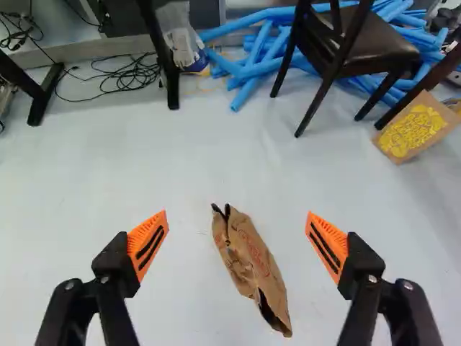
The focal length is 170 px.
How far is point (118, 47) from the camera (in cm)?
126.0
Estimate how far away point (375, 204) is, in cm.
88.7
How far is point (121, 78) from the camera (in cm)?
120.9
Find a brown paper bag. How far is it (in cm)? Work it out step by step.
Position in the image: (425, 122)
Endpoints: (400, 112), (431, 145)
Size in pixels = √((431 − 400)² + (145 − 112)²) = 45 px
True size ≈ 21.9 cm
Depth = focal length × true size ÷ size in pixels = 170 × 21.9 ÷ 45 = 82.7 cm
